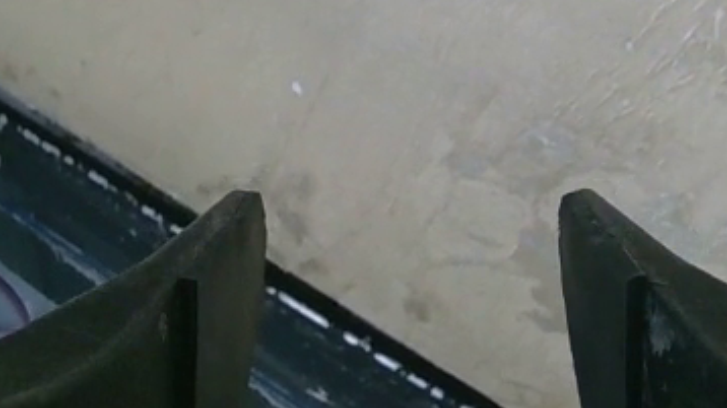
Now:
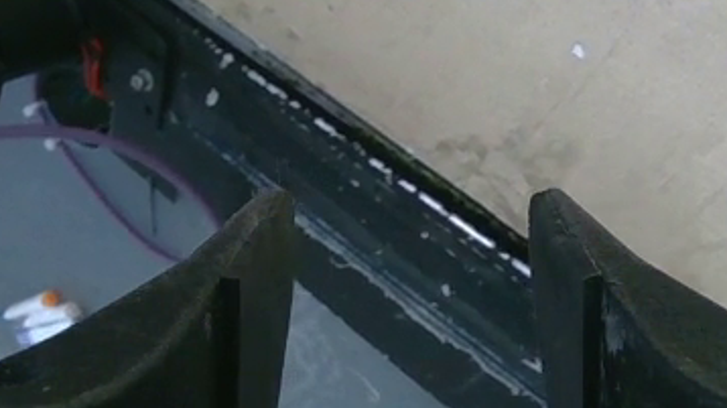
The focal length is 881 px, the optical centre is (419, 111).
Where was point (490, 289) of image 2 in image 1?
[266, 324]
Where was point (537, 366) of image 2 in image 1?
[320, 395]
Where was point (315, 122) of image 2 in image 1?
[89, 176]
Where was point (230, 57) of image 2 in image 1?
[4, 119]
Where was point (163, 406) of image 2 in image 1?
on the gripper
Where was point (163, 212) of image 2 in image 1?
out of view
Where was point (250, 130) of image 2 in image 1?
[35, 190]
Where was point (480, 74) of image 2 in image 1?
[219, 116]
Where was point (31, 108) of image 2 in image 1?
out of view
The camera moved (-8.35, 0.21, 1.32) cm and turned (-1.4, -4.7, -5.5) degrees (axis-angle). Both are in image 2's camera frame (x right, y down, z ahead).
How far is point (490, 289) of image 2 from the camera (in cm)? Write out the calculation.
Same point in image 1: (266, 324)
Lens distortion: small
With the camera's turn undone = (266, 324) rotated by (1.4, 4.7, 5.5) degrees = (322, 287)
Shift in x = 322 - 490 = -168 px
Pixels from centre = 322 - 419 = -97 px
Depth = (focal length × move right - pixels from centre × move ahead) / shift = (881 × (-8.35) - (-97) × 1.32) / (-168) = (-7356.35 - (-128.04)) / (-168) = -7228.31 / (-168) = 43.0 cm
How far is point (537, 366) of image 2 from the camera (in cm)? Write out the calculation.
Same point in image 1: (320, 395)
Lens distortion: small
With the camera's turn undone = (320, 395) rotated by (1.4, 4.7, 5.5) degrees = (368, 362)
Shift in x = 368 - 537 = -169 px
Pixels from centre = 368 - 419 = -51 px
Depth = (focal length × move right - pixels from centre × move ahead) / shift = (881 × (-8.35) - (-51) × 1.32) / (-169) = (-7356.35 - (-67.32)) / (-169) = -7289.03 / (-169) = 43.1 cm
